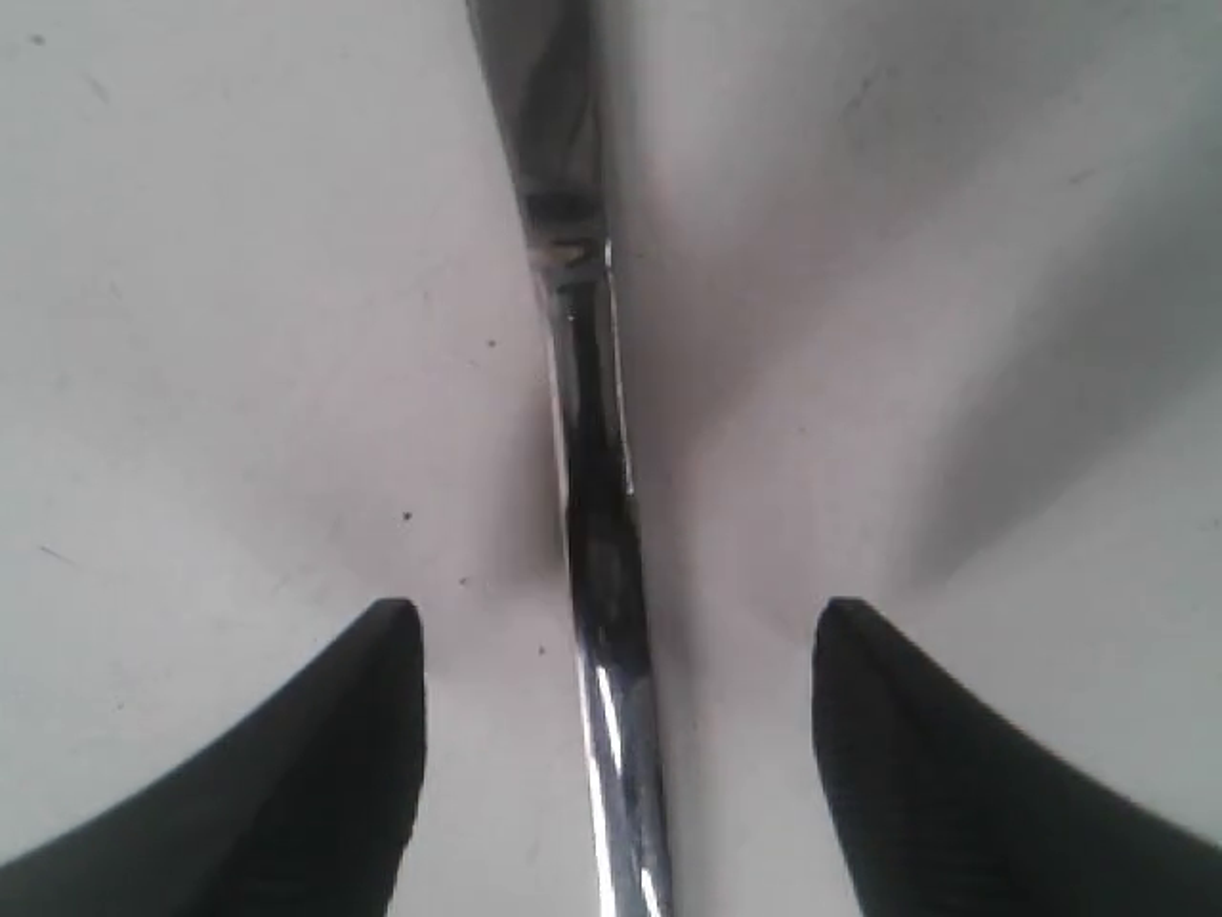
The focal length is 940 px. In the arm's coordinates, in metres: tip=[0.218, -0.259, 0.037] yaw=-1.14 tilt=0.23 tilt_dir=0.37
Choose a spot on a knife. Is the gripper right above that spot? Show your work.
Knife: at (537, 46)
Going straight down, the gripper lands at: (618, 636)
Offset right in the picture ≈ -0.012 m
Offset up in the picture ≈ 0.078 m
Picture right, in the arm's axes = (cos(yaw), sin(yaw)) = (cos(-1.14), sin(-1.14)) = (0.418, -0.909)
Picture up, in the arm's axes = (-sin(yaw), cos(yaw)) = (0.909, 0.418)
Move = offset right × picture right + offset up × picture up = -0.012 × (0.418, -0.909) + 0.078 × (0.909, 0.418) = (0.066, 0.044) m
Target = tip + move = (0.218, -0.259) + (0.066, 0.044) = (0.284, -0.215) m
Length of the move = √(0.066² + 0.044²) = 0.079 m
Lined up (within 0.02 m)? 0.079 ≥ 0.02, so no
